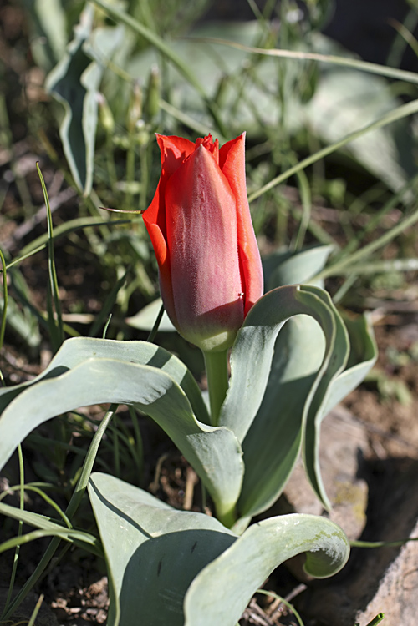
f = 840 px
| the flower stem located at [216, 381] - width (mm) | 6 |
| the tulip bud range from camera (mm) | 207 |
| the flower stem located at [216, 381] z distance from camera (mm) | 238 |
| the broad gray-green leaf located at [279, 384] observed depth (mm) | 264 |
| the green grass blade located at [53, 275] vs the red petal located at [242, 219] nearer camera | red petal |
